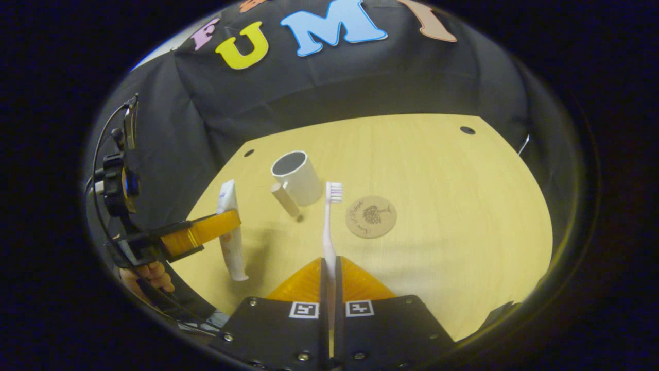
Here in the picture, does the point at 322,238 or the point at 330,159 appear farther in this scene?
the point at 330,159

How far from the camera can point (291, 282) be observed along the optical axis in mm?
103

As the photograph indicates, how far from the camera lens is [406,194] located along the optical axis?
31.4 cm

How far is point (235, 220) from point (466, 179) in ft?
1.522

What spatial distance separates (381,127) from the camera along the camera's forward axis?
20.55 inches

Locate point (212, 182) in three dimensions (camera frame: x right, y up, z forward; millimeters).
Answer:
(-506, 36, 589)

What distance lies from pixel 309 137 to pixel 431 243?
0.549 metres

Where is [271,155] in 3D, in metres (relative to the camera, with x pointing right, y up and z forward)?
(-0.218, 0.144, 0.578)

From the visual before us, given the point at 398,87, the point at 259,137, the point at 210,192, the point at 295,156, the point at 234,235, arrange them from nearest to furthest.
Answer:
the point at 234,235 < the point at 295,156 < the point at 398,87 < the point at 210,192 < the point at 259,137

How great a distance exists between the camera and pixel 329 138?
1.805ft

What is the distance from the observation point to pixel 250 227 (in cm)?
35.2

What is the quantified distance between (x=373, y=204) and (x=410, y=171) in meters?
0.135

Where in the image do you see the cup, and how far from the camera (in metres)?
[296, 177], 0.301 metres

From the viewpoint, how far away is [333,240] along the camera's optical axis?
284 millimetres

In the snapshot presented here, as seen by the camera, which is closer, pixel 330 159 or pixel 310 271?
pixel 310 271

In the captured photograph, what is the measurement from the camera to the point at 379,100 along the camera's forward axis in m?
0.502

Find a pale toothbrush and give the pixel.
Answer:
(328,242)

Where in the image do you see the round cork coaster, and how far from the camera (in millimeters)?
(370, 217), 300 millimeters

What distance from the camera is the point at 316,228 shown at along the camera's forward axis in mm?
312

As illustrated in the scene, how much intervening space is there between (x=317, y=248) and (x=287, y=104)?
640mm

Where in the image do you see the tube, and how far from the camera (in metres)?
[232, 236], 0.214 metres
